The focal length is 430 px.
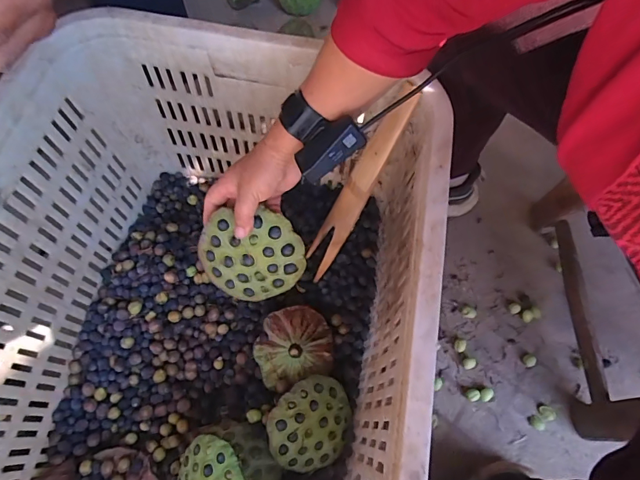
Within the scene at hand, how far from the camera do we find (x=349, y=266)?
66.2 centimetres

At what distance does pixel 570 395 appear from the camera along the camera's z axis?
695 mm

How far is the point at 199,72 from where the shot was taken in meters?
0.56

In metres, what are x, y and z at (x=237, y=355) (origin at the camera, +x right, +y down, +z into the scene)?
(-0.125, 0.173, 0.646)

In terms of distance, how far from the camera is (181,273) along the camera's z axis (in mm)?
674

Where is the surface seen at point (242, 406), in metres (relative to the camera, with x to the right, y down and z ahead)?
(-0.109, 0.236, 0.609)

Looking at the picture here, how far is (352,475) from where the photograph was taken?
1.747 ft

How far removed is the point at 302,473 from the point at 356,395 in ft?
0.40

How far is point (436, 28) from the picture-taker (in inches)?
14.22

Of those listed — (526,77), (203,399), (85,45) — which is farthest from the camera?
(203,399)

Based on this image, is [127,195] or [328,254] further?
[127,195]

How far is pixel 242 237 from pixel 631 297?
70.5 cm

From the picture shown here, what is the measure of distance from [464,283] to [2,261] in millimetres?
690

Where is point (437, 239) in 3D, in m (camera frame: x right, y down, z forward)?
(0.111, 0.000, 0.404)

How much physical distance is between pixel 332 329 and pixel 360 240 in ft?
0.50

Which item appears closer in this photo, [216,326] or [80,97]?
[80,97]

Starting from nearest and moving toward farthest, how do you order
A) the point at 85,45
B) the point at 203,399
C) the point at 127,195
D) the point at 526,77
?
the point at 526,77 → the point at 85,45 → the point at 203,399 → the point at 127,195

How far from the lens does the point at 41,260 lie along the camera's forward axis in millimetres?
551

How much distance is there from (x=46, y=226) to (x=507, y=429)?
0.73m

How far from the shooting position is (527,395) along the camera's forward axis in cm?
70.1

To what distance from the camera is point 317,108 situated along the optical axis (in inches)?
16.69

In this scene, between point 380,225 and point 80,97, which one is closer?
point 80,97
